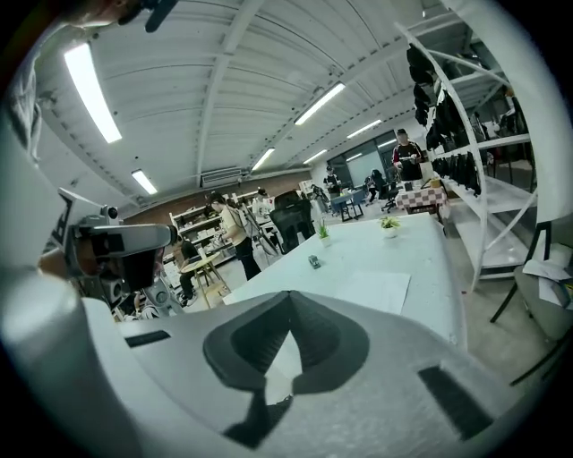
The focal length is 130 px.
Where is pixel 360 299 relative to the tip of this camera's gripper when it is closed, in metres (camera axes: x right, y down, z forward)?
(0.168, 0.112, 0.150)

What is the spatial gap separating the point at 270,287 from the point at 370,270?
326 millimetres

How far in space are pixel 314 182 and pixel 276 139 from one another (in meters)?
2.361

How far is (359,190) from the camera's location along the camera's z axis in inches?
131.58

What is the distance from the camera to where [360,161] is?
4.778 meters

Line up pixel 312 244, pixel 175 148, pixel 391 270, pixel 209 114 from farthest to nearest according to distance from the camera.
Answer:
pixel 175 148, pixel 209 114, pixel 312 244, pixel 391 270

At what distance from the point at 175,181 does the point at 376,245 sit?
486.1 centimetres

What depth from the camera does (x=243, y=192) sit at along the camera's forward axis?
458.5 centimetres

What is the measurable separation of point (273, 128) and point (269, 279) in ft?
11.827

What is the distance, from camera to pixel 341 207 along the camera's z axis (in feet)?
12.186

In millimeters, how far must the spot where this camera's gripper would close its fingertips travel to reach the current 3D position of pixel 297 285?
329

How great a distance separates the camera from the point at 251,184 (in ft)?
15.458

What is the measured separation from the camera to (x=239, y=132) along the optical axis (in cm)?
261.7

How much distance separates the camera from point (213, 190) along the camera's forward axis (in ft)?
13.996

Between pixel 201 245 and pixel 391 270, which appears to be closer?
pixel 391 270

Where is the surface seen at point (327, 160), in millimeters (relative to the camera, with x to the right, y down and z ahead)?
(1560, -2605, 4974)

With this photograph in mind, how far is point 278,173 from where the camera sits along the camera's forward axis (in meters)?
4.791

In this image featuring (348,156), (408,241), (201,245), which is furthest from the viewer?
(348,156)

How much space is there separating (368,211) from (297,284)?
14.135 ft

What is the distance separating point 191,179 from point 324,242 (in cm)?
474.1

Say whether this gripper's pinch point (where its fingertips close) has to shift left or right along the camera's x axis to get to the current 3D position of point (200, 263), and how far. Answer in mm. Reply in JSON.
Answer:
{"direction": "left", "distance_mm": 1106}

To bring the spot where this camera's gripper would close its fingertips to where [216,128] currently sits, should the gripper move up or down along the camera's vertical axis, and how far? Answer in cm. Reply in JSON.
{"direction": "up", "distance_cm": 199.3}

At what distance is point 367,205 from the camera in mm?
4679

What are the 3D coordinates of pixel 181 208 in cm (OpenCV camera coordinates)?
(-361.9, -55.9, 382.7)

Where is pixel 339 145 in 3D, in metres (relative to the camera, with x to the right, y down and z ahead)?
(2.111, -3.292, 4.846)

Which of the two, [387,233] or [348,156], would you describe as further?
[348,156]

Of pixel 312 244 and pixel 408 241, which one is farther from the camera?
pixel 312 244
